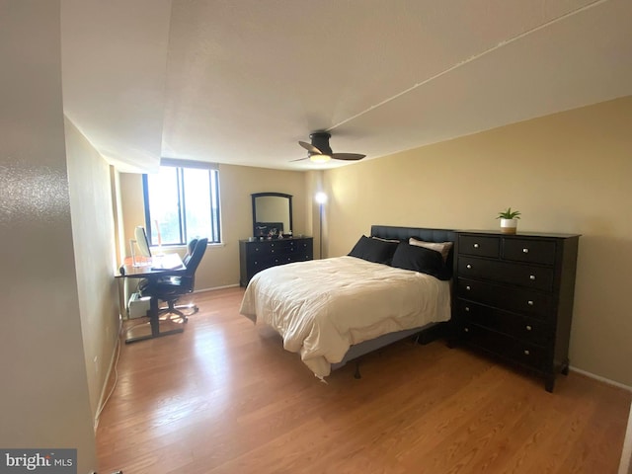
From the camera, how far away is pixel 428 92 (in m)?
1.92

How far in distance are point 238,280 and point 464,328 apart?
388cm

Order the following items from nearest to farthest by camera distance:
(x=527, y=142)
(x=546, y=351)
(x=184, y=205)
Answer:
(x=546, y=351) → (x=527, y=142) → (x=184, y=205)

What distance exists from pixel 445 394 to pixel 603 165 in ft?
7.50

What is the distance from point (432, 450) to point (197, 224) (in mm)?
4558

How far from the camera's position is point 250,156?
4.04m

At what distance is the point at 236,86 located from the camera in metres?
1.80

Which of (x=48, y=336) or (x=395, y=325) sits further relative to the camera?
(x=395, y=325)

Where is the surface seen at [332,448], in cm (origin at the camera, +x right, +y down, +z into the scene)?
(10, 129, 157)

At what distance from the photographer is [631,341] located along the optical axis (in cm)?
206

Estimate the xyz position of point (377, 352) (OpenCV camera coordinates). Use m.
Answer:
(0.64, 1.19, 2.67)

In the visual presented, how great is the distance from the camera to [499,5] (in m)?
1.13

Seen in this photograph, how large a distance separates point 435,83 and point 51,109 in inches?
80.2

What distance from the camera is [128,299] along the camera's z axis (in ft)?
12.3

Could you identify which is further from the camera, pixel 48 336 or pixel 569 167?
pixel 569 167

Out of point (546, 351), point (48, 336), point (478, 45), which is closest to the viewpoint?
point (48, 336)

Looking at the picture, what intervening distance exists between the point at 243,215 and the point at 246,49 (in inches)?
149

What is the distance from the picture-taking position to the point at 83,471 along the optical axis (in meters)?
0.85

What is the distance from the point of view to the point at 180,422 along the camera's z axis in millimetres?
1758

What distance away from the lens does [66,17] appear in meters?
0.87

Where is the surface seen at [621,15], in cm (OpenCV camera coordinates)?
(139, -101, 117)

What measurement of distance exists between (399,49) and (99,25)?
1.36m
